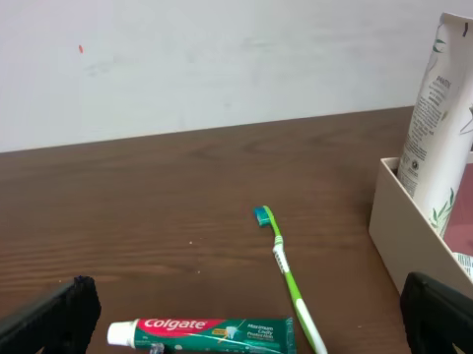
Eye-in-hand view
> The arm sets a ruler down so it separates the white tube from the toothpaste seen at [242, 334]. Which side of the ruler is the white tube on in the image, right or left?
right
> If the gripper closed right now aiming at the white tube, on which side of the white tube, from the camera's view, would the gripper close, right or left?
left
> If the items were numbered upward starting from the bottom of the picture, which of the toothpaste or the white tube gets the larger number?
the white tube
